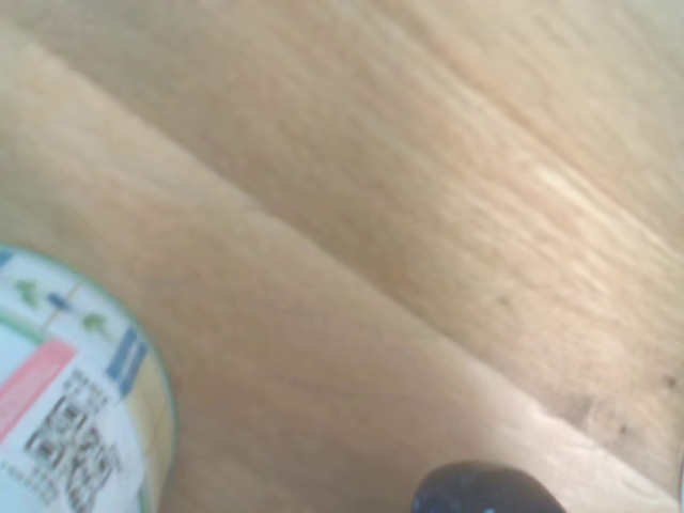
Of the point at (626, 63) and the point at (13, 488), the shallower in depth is the point at (13, 488).
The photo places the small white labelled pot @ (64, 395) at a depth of 0.101 metres.
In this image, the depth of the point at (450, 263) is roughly 0.150 metres.
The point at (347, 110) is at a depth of 0.137 metres.
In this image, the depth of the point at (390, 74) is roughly 0.138 metres.
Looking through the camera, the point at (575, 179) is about 0.154 metres away.
